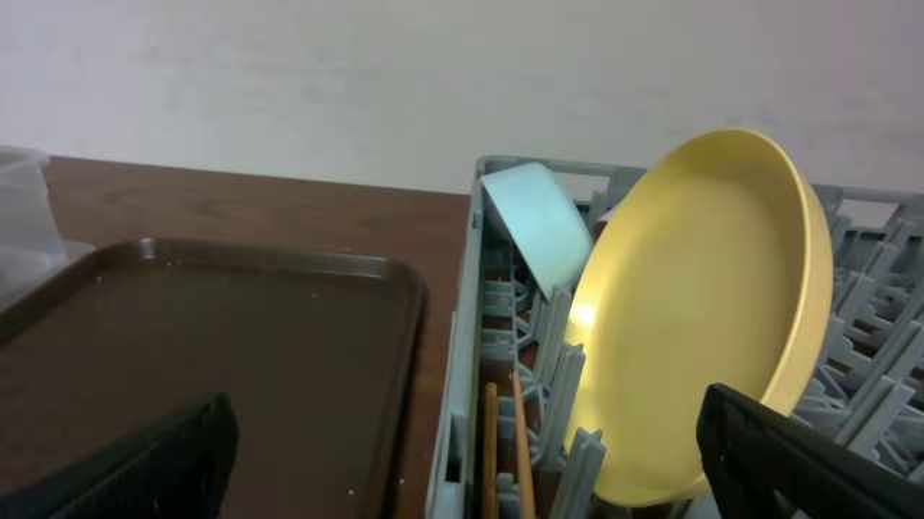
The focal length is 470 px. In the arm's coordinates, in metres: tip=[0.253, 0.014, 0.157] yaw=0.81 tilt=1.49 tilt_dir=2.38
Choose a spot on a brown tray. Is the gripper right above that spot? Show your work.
Brown tray: at (201, 346)
Spot straight below the gripper: below the image
Offset right in the image ≈ -0.181 m
Offset up in the image ≈ 0.196 m
Image right, in the arm's axes = (cos(yaw), sin(yaw)) = (cos(0.81), sin(0.81)) = (0.689, 0.724)
Image up, in the arm's axes = (-sin(yaw), cos(yaw)) = (-0.724, 0.689)
Move = offset right × image right + offset up × image up = -0.181 × (0.689, 0.724) + 0.196 × (-0.724, 0.689) = (-0.267, 0.004) m
Target = tip + move = (0.253, 0.014) + (-0.267, 0.004) = (-0.014, 0.018) m
Distance to move = √((-0.267)² + 0.004²) = 0.267 m
Lined up (within 0.02 m)? 0.267 ≥ 0.02, so no
